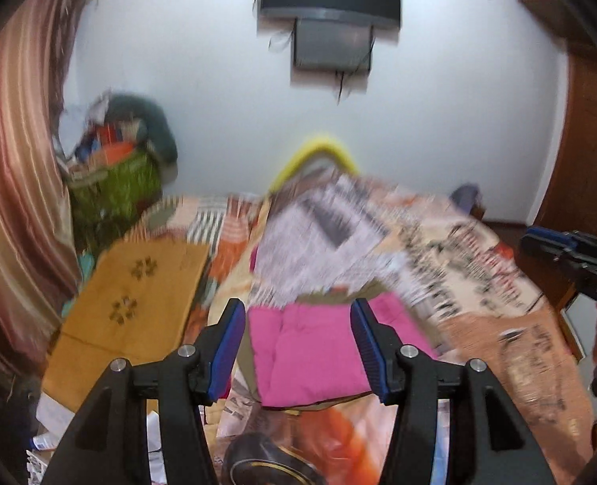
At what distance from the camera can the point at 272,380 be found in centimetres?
28.0

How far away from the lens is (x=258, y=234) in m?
0.662

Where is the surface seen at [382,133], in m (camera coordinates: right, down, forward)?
(0.488, -0.632, 1.259)

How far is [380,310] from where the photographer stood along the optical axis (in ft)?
1.245

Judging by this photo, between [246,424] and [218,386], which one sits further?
[246,424]

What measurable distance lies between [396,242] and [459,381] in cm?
52.0

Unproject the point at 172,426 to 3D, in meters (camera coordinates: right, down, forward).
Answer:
(-0.033, 0.048, 0.043)

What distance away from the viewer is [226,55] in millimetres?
980

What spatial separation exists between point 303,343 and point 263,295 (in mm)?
163

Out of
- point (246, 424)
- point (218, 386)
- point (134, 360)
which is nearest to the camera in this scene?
point (218, 386)

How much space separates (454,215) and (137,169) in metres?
1.449

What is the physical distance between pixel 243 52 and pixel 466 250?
133.4 centimetres

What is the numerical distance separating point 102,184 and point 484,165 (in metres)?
2.385

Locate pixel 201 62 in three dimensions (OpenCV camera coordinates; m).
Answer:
(-0.531, -0.982, 0.988)

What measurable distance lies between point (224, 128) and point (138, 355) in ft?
4.066

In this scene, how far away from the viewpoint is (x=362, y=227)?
56.5 cm

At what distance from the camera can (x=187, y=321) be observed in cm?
44.4

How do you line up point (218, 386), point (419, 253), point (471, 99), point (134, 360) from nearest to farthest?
point (218, 386), point (134, 360), point (419, 253), point (471, 99)

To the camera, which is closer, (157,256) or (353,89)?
(157,256)

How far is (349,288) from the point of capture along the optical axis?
0.485 meters

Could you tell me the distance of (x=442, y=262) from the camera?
1.670ft

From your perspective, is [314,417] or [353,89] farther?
[353,89]

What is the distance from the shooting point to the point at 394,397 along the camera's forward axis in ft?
0.203
